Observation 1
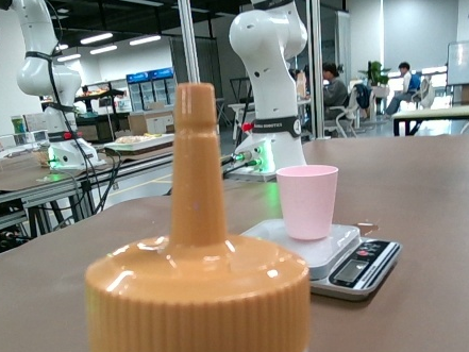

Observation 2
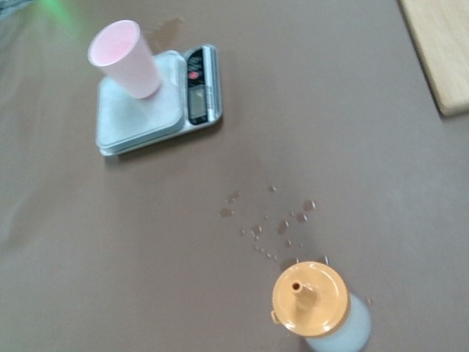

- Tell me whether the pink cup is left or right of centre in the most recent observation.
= left
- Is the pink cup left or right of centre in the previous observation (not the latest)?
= right
